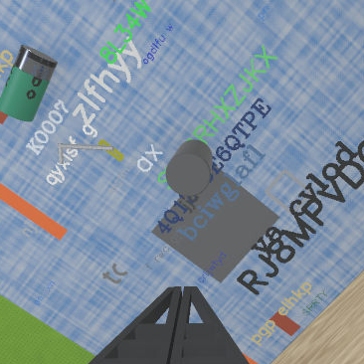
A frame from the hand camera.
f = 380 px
Determine the lateral and vertical displacement of the end effector required to align it with the hex key in the end effector's frame. Report lengths in cm. Use a full sentence.
=> Lining up the fingers on the hex key means moving them 10.1 centimeters left and 1.9 centimeters up.
Measure the sideways offset of the battery from the jaws. Report lengths in cm. Use a full sentence.
=> The TCP must translate sideways to align with the battery, by 12.7 centimeters left.
Check the wrist cam and decide if the hand goes up or down to aim at the battery. Use a full sentence.
=> In the gripper's camera frame, the direction toward the battery is up.
How far are the gripper fingertips from the cylinder? Report lengths in cm. Use a full sentence.
=> The gap from the gripper tips to the cylinder is around 14.8 centimeters.
How far ahead, along the approach direction, is the battery from the gripper fingers? Report lengths in cm. Use a full sentence.
=> Projected onto the approach axis, the distance from the fingertips to the battery comes to 18.7 centimeters.
What advance is still needed to bring the fingertips level with the hex key? Report lengths in cm. Use a full sentence.
=> The fingertips would draw even with the hex key after a forward move of 21.0 centimeters.
